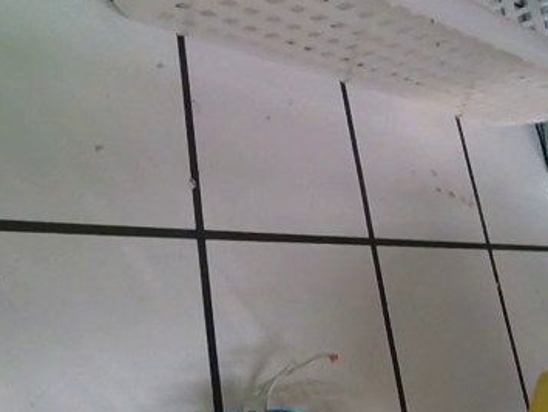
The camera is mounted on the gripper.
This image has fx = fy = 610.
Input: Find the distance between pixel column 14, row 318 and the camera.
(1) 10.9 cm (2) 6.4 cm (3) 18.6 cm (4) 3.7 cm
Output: 3
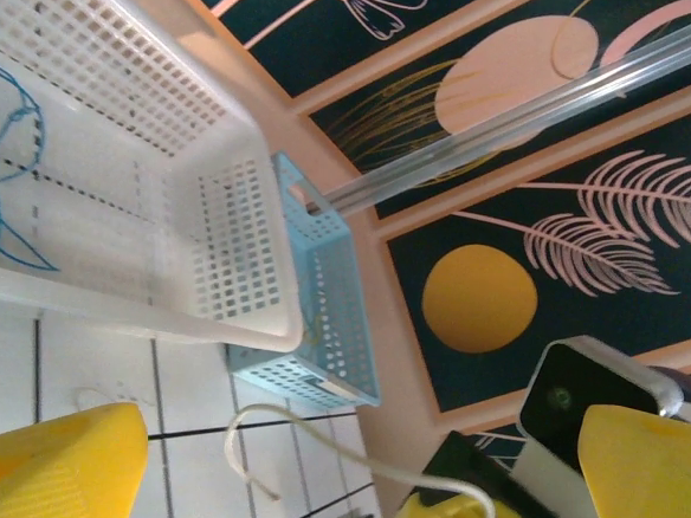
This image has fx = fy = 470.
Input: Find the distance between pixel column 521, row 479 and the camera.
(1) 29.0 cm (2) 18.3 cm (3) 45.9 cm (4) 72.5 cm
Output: 2
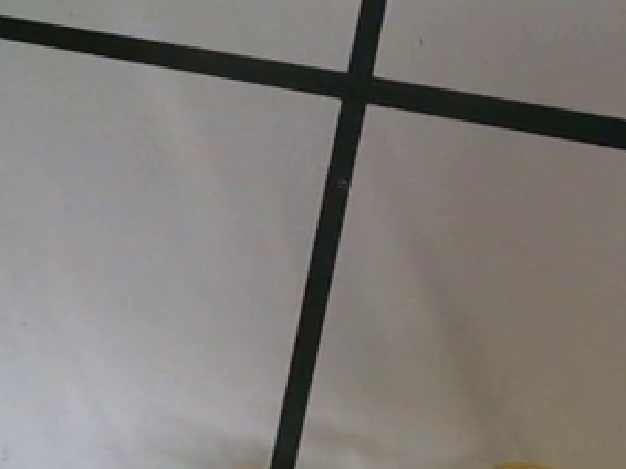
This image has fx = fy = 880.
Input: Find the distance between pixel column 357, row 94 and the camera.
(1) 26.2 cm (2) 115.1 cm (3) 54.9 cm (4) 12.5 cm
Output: 4
